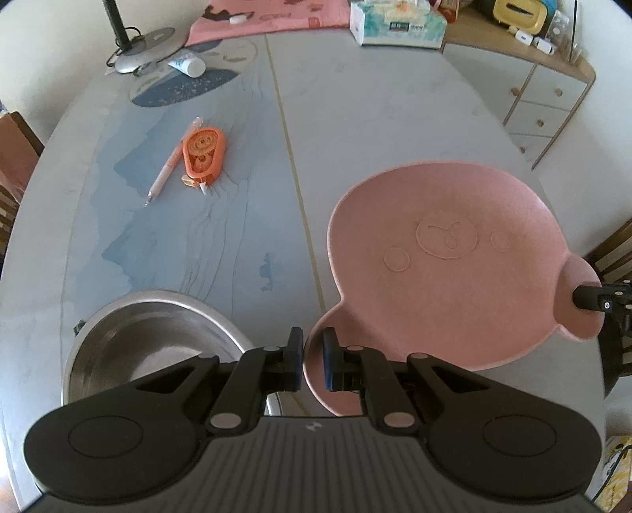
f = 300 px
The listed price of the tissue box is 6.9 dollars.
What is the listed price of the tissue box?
The listed price of the tissue box is 6.9 dollars.
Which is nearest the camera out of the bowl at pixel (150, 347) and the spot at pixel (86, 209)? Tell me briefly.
The bowl at pixel (150, 347) is nearer the lens.
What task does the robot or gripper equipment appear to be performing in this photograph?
It appears to be handling a pink basin with an animal face above a table.
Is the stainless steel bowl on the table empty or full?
The stainless steel bowl appears to be empty.
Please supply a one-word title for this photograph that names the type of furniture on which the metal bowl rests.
Table
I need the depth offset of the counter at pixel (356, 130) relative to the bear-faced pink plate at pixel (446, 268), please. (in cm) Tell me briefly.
12.7 centimeters, approximately.
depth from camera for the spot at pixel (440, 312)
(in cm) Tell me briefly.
Somewhere near 18.6 centimeters.
